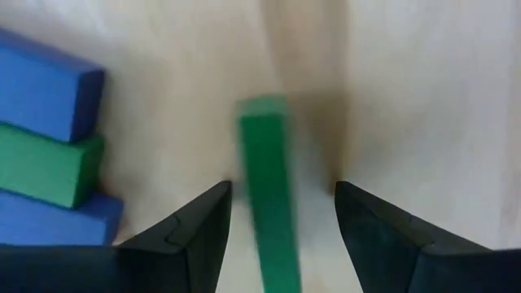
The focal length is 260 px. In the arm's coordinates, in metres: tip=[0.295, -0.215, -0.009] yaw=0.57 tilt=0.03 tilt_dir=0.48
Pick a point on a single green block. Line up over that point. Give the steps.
Single green block: at (264, 163)
Where the gripper would land: (286, 194)
Gap right in the image ≈ -0.009 m
Gap up in the image ≈ 0.019 m
Image right, in the arm's axes = (cos(yaw), sin(yaw)) = (cos(0.57), sin(0.57)) = (0.842, 0.540)
Image up, in the arm's axes = (-sin(yaw), cos(yaw)) = (-0.540, 0.842)
Move = gap right × image right + gap up × image up = -0.009 × (0.842, 0.540) + 0.019 × (-0.540, 0.842) = (-0.018, 0.011) m
Goal = tip + move = (0.295, -0.215) + (-0.018, 0.011) = (0.277, -0.204) m
Distance to move = √((-0.018)² + 0.011²) = 0.021 m
Lined up before the move (within 0.02 m)? 0.021 ≥ 0.02, so no
